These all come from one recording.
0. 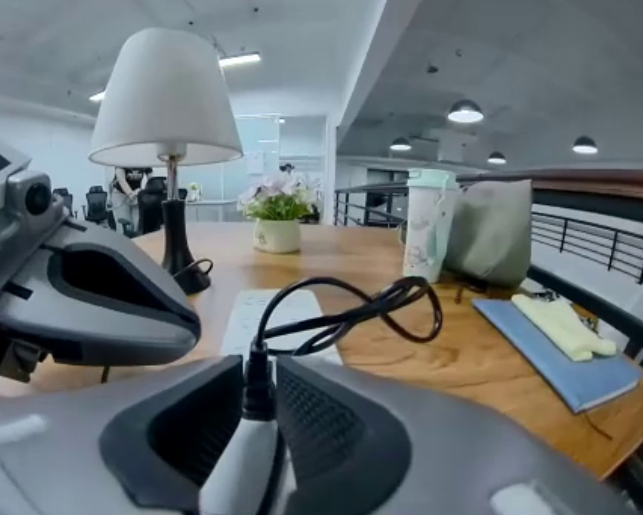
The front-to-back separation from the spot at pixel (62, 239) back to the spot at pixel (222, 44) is 2.520 meters.
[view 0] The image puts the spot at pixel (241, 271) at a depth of 0.398 meters.
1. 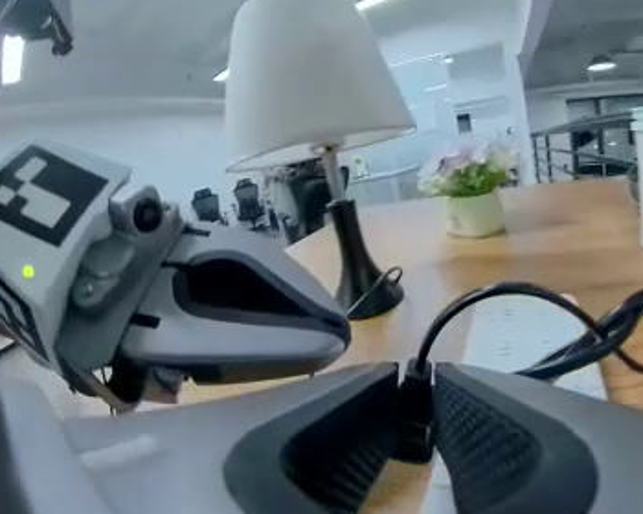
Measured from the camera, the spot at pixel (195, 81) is 4.609 meters away.
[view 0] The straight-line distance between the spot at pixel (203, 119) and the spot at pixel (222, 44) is 4.294 meters.
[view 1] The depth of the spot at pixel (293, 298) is 0.146 meters.
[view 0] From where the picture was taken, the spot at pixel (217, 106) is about 0.212 meters away.
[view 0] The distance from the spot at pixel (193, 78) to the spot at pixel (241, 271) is 0.313 meters.
